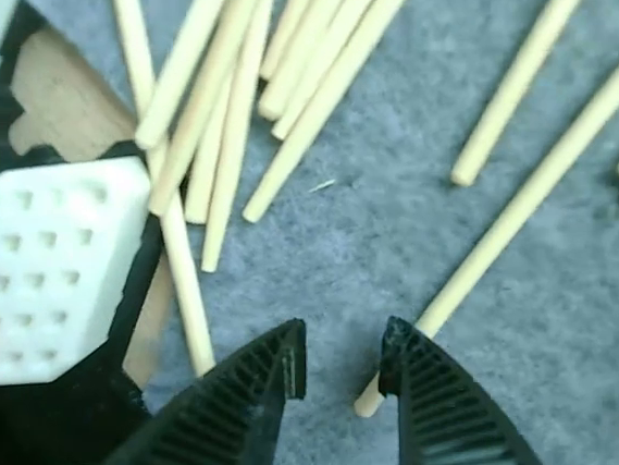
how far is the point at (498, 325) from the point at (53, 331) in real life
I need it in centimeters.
11.4
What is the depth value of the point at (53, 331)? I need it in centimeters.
12.8
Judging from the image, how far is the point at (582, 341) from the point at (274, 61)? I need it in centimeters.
10.3
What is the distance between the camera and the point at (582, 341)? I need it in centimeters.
12.2
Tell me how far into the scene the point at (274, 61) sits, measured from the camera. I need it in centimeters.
11.7
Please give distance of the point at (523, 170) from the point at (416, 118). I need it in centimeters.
2.9
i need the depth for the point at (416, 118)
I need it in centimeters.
11.7
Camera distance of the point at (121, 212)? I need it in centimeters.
12.1
